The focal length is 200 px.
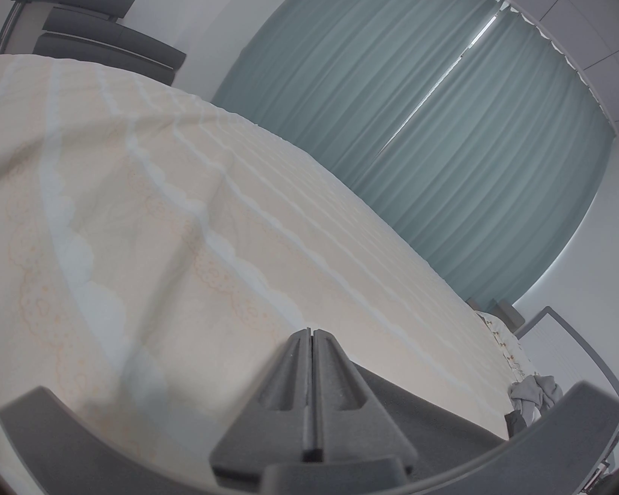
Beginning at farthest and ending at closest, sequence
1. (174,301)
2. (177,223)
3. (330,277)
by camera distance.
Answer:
(330,277) > (177,223) > (174,301)

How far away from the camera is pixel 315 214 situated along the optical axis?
0.280 metres

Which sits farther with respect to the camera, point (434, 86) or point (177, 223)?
point (434, 86)

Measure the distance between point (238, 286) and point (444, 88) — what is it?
1692mm

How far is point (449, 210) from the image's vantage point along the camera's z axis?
116.3 cm

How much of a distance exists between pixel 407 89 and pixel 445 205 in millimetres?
858

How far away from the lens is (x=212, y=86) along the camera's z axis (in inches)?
54.85

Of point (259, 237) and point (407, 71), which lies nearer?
point (259, 237)

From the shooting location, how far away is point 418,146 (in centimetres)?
111.3

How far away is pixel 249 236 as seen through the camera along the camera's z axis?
138 millimetres

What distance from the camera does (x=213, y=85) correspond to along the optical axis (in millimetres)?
1395

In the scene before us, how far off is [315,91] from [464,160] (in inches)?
46.88

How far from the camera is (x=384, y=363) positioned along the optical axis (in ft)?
0.417

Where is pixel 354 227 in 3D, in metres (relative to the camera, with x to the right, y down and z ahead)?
(0.090, -0.039, 0.386)

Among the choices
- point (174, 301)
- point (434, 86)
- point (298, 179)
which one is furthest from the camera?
point (434, 86)

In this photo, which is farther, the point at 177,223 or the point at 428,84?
the point at 428,84

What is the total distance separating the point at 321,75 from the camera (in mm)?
1156

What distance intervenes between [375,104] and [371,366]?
1.527 metres

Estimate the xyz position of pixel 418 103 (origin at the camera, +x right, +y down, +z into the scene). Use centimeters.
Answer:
(75.4, -97.9, 101.8)

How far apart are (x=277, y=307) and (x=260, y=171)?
0.214m

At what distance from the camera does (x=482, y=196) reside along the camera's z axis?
3.450 feet

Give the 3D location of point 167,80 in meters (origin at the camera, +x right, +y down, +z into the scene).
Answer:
(-1.193, -1.360, 1.043)

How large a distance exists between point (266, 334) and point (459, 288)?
170.7 centimetres
